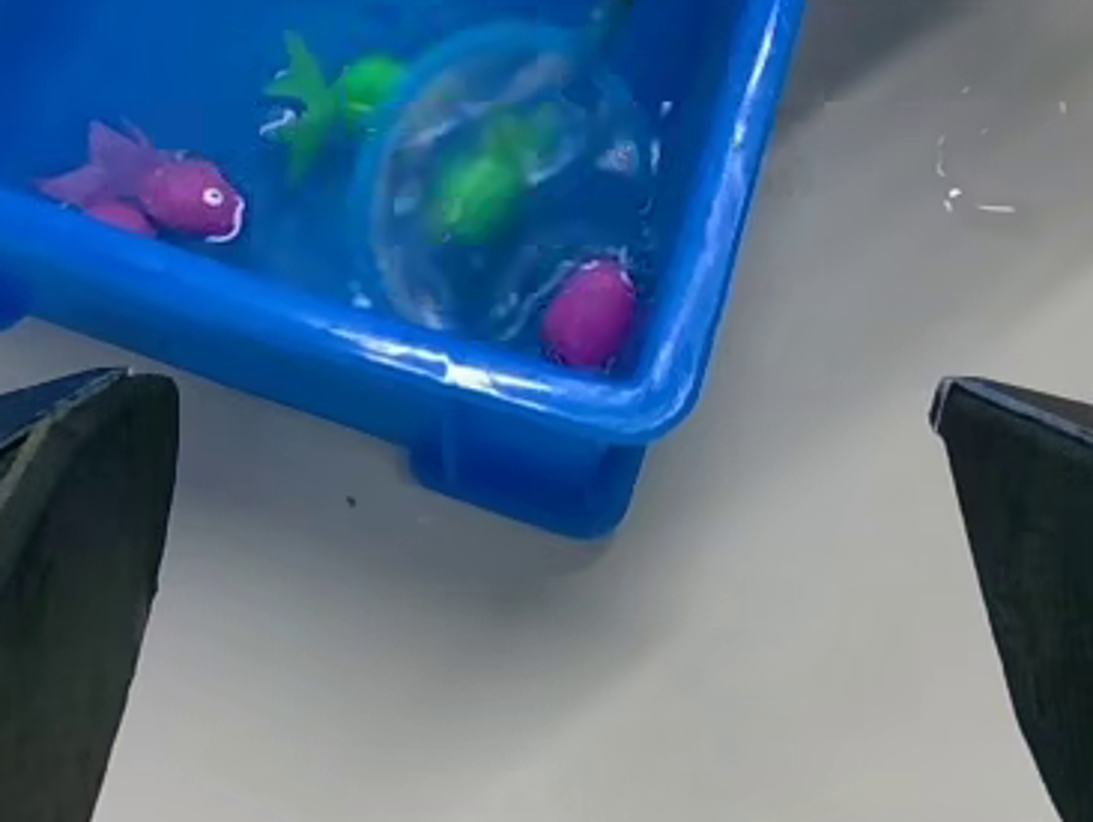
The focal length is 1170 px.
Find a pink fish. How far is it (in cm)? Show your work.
Pixel: (183, 192)
Opposite edges: (86, 160), (239, 227)
Apparent size = sqrt((239 - 86)**2 + (227 - 160)**2) = 167 px
Actual size ~ 3.7 cm
Distance = focal length * actual size / apparent size = 1170 * 3.7 / 167 = 25.9 cm
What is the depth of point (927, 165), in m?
0.291
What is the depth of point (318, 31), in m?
0.271
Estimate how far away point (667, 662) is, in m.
0.238
